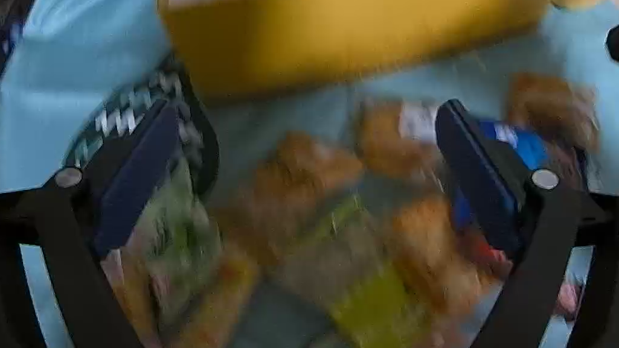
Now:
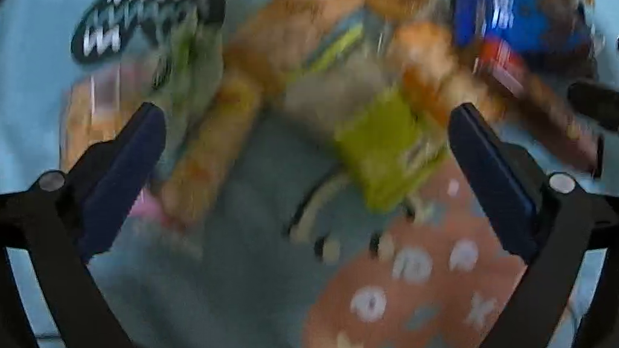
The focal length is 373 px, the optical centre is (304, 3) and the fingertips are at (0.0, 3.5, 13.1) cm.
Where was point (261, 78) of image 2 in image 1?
[258, 253]
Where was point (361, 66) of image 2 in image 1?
[357, 238]
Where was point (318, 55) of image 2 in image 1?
[315, 224]
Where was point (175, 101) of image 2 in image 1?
[176, 279]
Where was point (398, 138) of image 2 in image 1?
[390, 309]
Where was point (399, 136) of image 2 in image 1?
[391, 308]
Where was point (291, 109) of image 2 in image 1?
[289, 283]
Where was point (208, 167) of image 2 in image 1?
[214, 336]
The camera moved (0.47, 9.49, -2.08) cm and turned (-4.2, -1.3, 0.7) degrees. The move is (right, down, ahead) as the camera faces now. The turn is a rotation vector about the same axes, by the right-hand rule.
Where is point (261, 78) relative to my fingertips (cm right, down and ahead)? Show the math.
In image 1: (258, 253)
Lens distortion: too large to triangulate
Depth by eye ≈ 22.6 cm
Right of the camera = (x − centre x) × depth / focal length = (261 − 304) × 22.6 / 373 = -2.6 cm
Down from the camera = (y − centre y) × depth / focal length = (78 − 3) × 22.6 / 373 = 4.5 cm
Offset = (right, down, depth) − fingertips = (-2.6, 4.5, 22.6) − (0.0, 3.5, 13.1) = (-2.6, 1.0, 9.5) cm
Between the fingers? no
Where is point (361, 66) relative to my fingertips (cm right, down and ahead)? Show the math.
In image 1: (357, 238)
Lens distortion: too large to triangulate
Depth by eye ≈ 23.2 cm
Right of the camera = (x − centre x) × depth / focal length = (361 − 304) × 23.2 / 373 = 3.5 cm
Down from the camera = (y − centre y) × depth / focal length = (66 − 3) × 23.2 / 373 = 3.9 cm
Offset = (right, down, depth) − fingertips = (3.5, 3.9, 23.2) − (0.0, 3.5, 13.1) = (3.5, 0.4, 10.1) cm
Between the fingers? no
